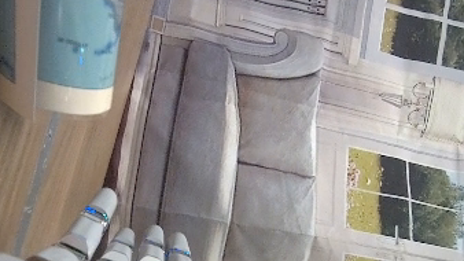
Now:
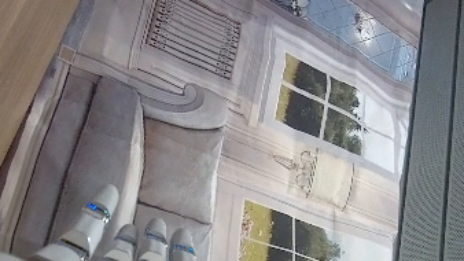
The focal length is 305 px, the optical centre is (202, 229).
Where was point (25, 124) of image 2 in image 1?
[129, 101]
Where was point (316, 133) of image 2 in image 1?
[432, 59]
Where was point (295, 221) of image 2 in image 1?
[410, 165]
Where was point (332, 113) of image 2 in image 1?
[454, 30]
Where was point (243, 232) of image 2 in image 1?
[349, 183]
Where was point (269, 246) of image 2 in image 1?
[380, 195]
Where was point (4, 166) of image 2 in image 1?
[117, 143]
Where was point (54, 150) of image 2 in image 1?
[157, 122]
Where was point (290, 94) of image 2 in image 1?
[397, 17]
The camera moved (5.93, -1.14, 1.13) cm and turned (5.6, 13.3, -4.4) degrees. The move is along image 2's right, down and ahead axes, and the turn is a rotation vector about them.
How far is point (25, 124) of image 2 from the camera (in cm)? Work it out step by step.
Same point in image 1: (129, 101)
Lens distortion: small, but non-square pixels can throw off triangulation
Estimated depth ≈ 52.4 cm
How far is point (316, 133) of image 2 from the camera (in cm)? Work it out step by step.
Same point in image 1: (432, 59)
Lens distortion: small, but non-square pixels can throw off triangulation
Estimated depth ≈ 74.7 cm
